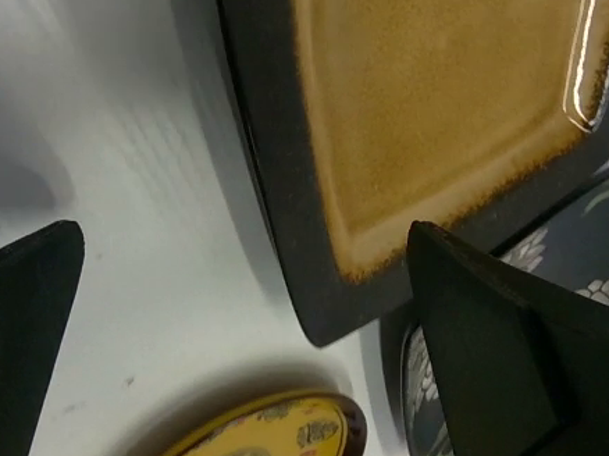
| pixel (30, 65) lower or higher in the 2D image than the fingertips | higher |
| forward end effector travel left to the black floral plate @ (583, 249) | 9.0 centimeters |
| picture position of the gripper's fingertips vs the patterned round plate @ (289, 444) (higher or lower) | higher |
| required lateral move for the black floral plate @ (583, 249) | right |
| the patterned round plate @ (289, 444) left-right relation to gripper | right |
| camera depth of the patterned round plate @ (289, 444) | 27.5 centimeters |
